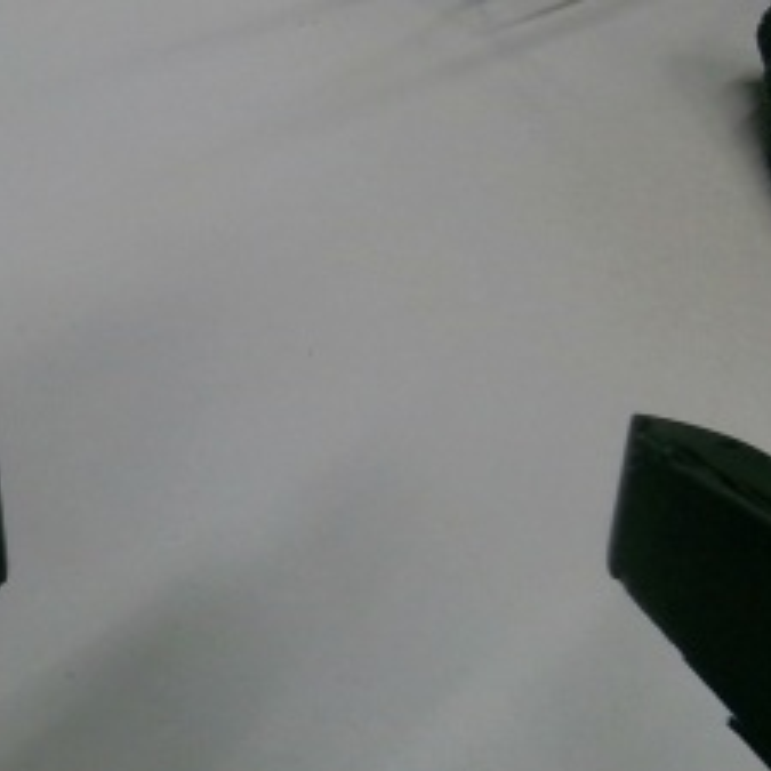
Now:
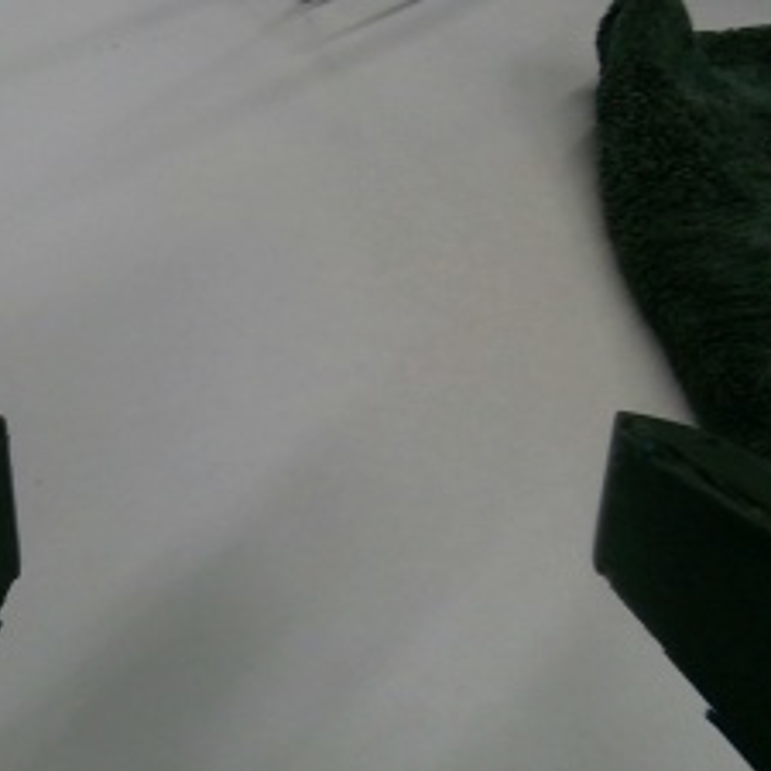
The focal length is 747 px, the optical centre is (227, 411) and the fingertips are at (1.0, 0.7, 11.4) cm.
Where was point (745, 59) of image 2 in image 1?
out of view
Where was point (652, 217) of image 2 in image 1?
out of view
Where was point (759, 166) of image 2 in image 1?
out of view
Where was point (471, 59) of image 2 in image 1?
[633, 51]
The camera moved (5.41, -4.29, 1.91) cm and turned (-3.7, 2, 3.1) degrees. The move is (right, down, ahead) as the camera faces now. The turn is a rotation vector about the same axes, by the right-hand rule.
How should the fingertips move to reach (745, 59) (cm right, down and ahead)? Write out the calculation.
Same point in image 1: out of view, so can't triangulate
Depth by eye: about 25.6 cm
Right of the camera: about 18.0 cm
Down from the camera: about -12.2 cm
Offset = (right, down, depth) - fingertips = (18.0, -12.2, 25.6) - (1.0, 0.7, 11.4) = (17.0, -12.9, 14.2) cm
Is that point where the fingertips would close? no
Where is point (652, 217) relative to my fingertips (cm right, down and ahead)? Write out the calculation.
Same point in image 1: out of view, so can't triangulate
Depth by eye: about 21.1 cm
Right of the camera = (x - centre x) * depth / focal length = (652 - 227) * 21.1 / 747 = 12.0 cm
Down from the camera = (y - centre y) * depth / focal length = (217 - 411) * 21.1 / 747 = -5.5 cm
Offset = (right, down, depth) - fingertips = (12.0, -5.5, 21.1) - (1.0, 0.7, 11.4) = (11.0, -6.2, 9.7) cm
Is that point where the fingertips would close? no
